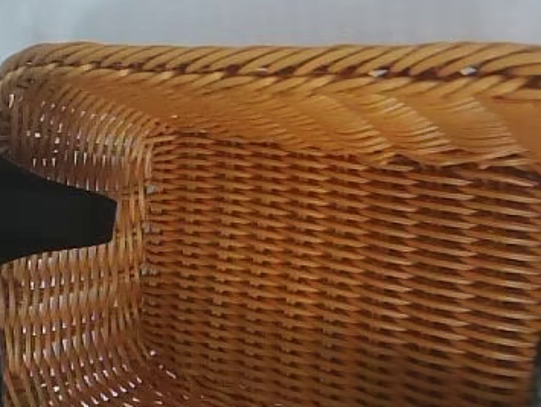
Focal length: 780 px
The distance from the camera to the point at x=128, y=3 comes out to 40.9 cm.
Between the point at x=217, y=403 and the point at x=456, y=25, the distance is 19.6 cm.
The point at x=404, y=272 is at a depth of 30.7 cm.
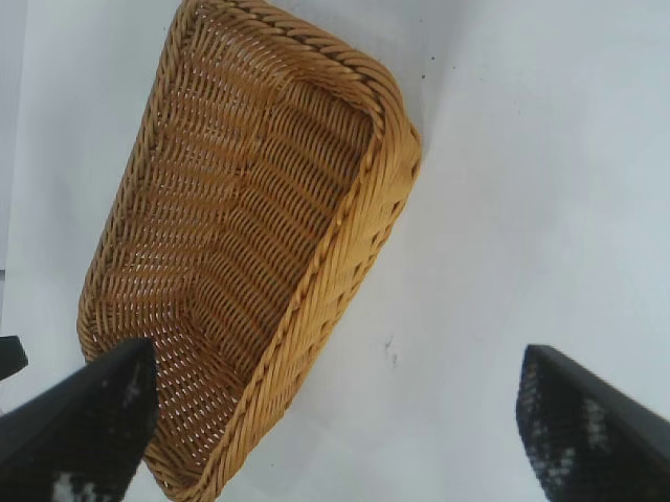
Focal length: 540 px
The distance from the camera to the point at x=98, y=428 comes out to 9.6 cm.
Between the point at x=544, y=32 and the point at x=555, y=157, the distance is 6.6 cm.
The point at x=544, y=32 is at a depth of 28.4 cm.
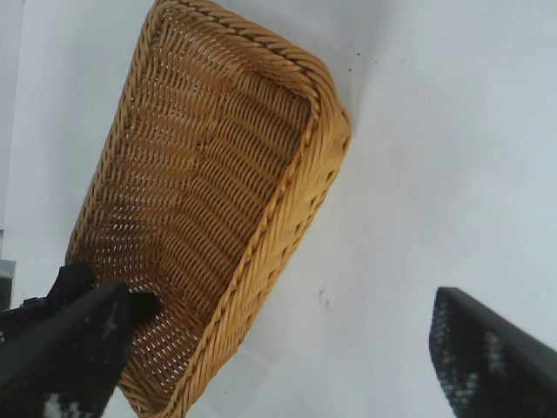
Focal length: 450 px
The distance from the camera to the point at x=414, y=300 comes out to 29.1 cm.
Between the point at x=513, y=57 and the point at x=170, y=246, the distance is 31.2 cm.
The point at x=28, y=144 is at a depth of 59.0 cm.
